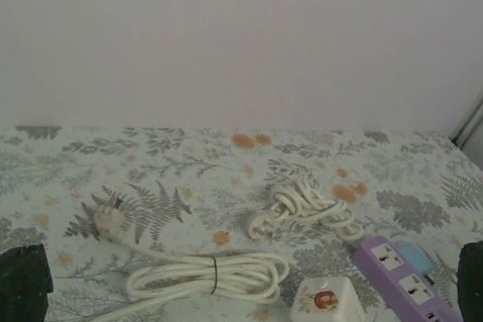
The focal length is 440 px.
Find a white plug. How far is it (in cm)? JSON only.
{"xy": [327, 313], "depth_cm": 41.5}
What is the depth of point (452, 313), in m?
0.511
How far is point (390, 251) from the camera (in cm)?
56.5
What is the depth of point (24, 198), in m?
0.507
